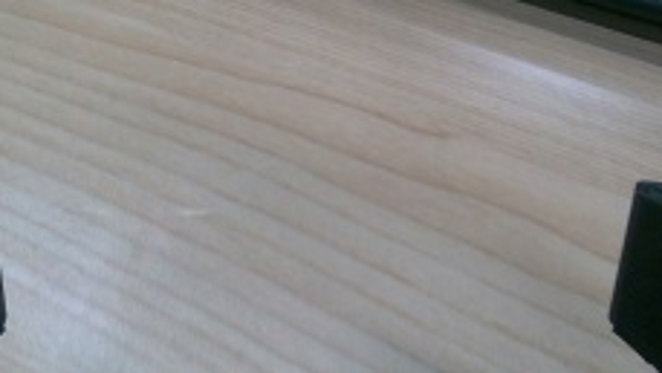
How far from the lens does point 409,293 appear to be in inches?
5.11

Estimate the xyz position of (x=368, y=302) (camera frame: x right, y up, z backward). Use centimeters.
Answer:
(0.7, -2.3, -12.7)

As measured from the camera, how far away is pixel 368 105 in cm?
16.0

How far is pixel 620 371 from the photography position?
127 mm

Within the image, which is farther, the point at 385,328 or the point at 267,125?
the point at 267,125

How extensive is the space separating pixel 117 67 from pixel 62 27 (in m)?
0.02

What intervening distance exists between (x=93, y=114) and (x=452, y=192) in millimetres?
86

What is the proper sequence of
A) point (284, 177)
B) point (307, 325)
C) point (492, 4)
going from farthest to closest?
1. point (492, 4)
2. point (284, 177)
3. point (307, 325)

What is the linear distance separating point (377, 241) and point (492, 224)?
1.05 inches

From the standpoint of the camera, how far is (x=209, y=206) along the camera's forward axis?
0.13 metres

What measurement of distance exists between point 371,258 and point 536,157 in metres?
0.05

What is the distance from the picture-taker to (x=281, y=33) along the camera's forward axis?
17.2 centimetres

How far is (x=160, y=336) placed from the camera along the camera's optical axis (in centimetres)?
11.6

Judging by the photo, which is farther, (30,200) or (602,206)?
(602,206)

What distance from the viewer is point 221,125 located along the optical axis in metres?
0.15

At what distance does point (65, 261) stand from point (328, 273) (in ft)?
0.17

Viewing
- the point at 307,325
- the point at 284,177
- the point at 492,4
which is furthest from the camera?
the point at 492,4

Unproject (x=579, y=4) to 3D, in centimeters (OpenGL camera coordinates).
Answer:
(7.5, 5.6, -19.9)

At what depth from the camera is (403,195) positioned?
0.14 m

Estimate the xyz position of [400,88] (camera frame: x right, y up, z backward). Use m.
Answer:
(0.017, 0.026, -0.165)

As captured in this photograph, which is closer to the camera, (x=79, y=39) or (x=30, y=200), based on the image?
(x=30, y=200)

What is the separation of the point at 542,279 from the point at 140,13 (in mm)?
122

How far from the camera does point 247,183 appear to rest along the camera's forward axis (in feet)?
0.46
